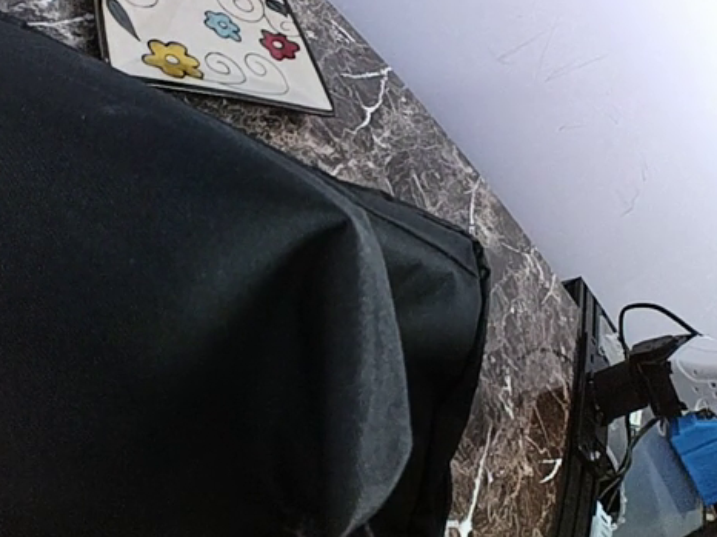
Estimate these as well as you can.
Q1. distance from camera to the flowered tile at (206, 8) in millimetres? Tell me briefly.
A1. That's 401 millimetres.

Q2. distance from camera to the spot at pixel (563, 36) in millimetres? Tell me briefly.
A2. That's 589 millimetres.

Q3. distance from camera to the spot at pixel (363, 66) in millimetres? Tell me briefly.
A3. That's 570 millimetres.

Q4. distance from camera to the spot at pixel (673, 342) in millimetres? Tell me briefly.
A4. That's 500 millimetres.

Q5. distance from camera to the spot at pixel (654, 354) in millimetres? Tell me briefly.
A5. That's 505 millimetres.

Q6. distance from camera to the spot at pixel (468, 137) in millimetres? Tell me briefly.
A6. That's 705 millimetres.

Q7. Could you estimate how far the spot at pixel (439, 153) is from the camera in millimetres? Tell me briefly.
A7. Around 595 millimetres.

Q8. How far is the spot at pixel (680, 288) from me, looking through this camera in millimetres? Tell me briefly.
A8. Estimated at 694 millimetres.

